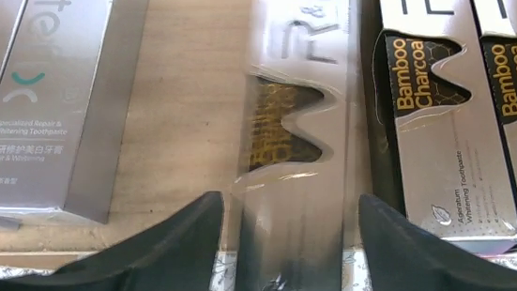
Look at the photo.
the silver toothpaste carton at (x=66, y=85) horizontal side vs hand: Left.
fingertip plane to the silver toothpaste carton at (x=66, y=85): 2 in.
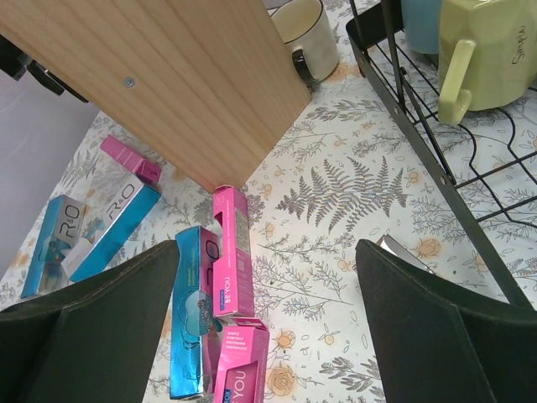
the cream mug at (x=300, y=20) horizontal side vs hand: Right.
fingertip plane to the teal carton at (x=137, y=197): 10 in.
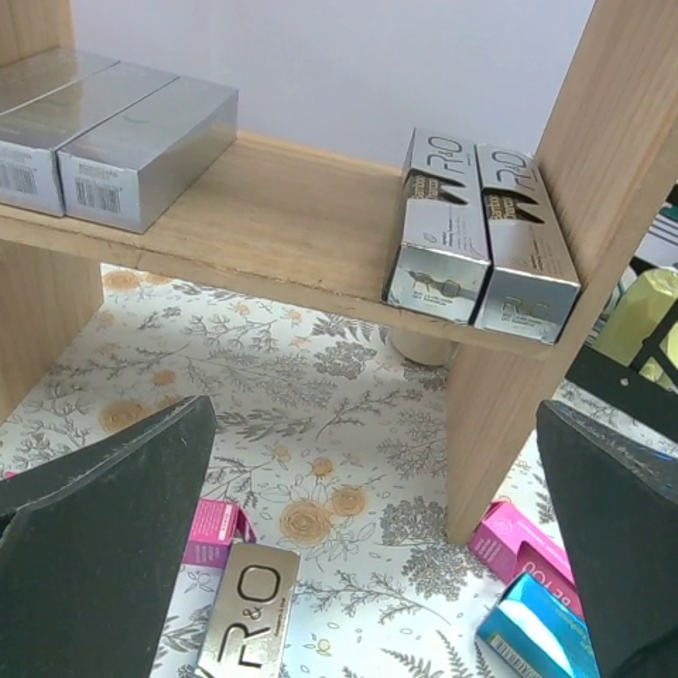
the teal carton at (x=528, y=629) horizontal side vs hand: Right.
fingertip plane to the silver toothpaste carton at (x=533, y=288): 5 in.
